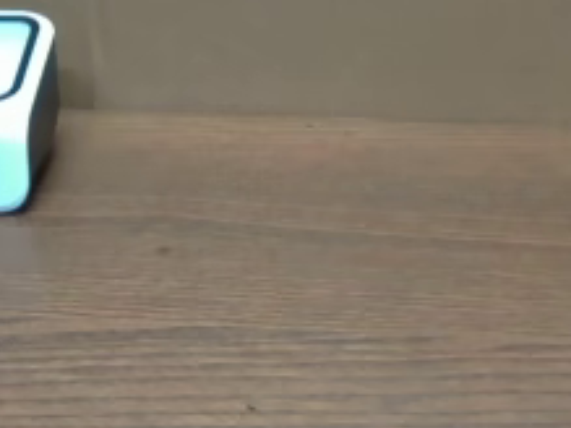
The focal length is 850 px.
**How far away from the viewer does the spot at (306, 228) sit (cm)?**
49.7 cm

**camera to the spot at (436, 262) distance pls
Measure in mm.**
469 mm

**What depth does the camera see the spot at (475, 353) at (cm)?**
40.0 cm

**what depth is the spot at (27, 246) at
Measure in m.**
0.474 m

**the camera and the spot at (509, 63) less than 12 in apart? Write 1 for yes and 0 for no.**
0

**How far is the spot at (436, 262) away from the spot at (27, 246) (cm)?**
22.7 cm

